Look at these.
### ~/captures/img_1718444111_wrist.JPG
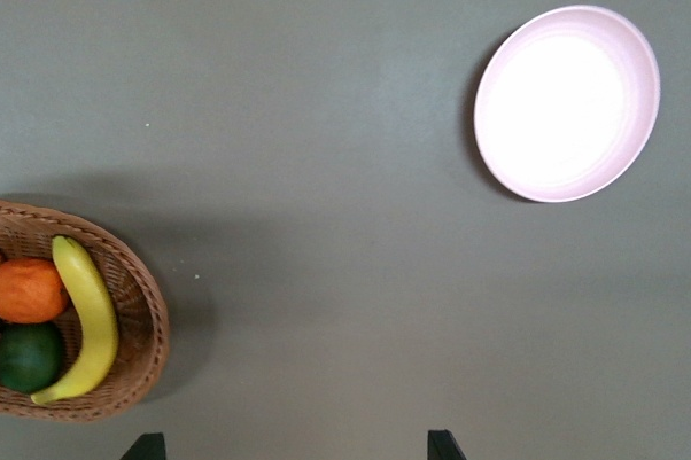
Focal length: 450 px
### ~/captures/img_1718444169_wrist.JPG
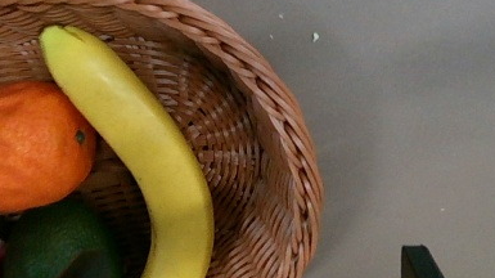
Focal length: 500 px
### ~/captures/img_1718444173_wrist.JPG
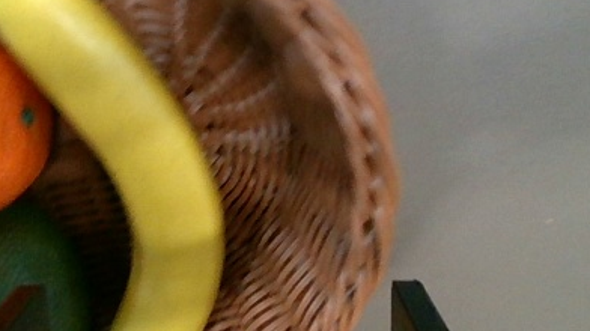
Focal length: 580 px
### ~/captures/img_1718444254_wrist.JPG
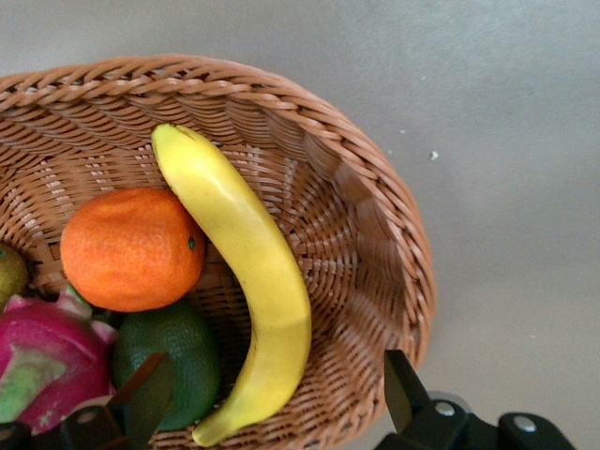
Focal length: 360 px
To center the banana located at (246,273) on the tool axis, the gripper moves 2.0 cm left and 2.9 cm up.
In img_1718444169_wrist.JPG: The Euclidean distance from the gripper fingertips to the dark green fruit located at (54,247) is 16.8 cm.
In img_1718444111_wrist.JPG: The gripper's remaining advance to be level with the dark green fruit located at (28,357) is 31.1 cm.
